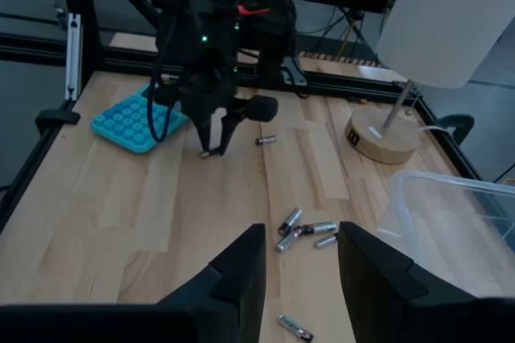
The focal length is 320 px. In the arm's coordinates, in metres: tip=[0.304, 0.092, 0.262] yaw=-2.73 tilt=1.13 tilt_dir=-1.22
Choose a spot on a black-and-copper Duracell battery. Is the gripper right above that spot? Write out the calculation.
Black-and-copper Duracell battery: pixel (287, 321)
Going straight down, the gripper lands: below the image
Error right in the image ~ 0.053 m
Error up in the image ~ 0.075 m
Image right, in the arm's axes = (cos(yaw), sin(yaw)) = (cos(-2.73), sin(-2.73)) = (-0.916, -0.400)
Image up, in the arm's axes = (-sin(yaw), cos(yaw)) = (0.400, -0.916)
Move = error right * image right + error up * image up = 0.053 * (-0.916, -0.400) + 0.075 * (0.400, -0.916) = (-0.019, -0.090) m
Target = tip + move = (0.304, 0.092) + (-0.019, -0.090) = (0.285, 0.002) m
Distance to move = sqrt((-0.019)**2 + (-0.090)**2) = 0.092 m
Lined up (within 0.02 m)? 0.092 >= 0.02, so no
